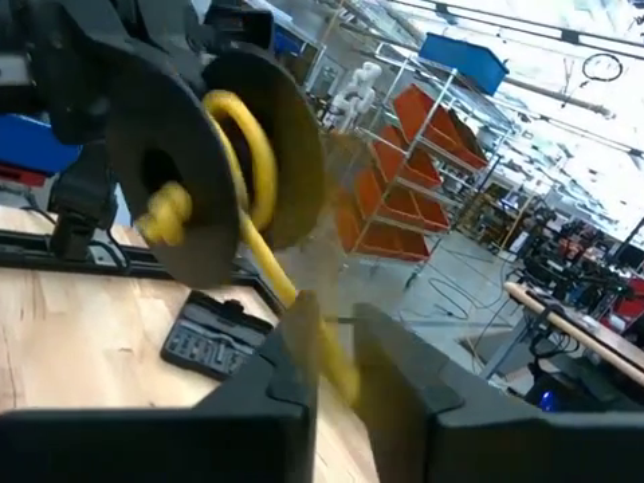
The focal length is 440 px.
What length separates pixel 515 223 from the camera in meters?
4.769

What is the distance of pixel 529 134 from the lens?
465.6 cm

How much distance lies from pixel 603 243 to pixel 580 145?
983 millimetres

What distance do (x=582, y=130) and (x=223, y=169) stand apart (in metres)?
5.130

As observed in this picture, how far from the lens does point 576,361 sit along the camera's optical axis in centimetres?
239.0

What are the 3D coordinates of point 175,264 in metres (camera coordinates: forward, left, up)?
(0.133, 0.046, -0.007)

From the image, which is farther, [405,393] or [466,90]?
[466,90]

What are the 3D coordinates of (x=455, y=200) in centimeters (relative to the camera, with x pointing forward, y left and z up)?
(382.8, -114.7, 35.4)

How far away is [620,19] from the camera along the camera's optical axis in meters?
3.437

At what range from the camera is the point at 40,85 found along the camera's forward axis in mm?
173

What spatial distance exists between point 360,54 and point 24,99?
506.2 centimetres

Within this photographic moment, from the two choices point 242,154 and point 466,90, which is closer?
point 242,154

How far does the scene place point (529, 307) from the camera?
2297 mm

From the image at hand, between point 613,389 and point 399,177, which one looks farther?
point 399,177

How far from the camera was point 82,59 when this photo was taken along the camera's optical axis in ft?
0.548

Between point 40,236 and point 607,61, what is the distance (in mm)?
4483

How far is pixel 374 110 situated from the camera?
3.493m

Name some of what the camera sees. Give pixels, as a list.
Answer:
- yellow cord [244,149]
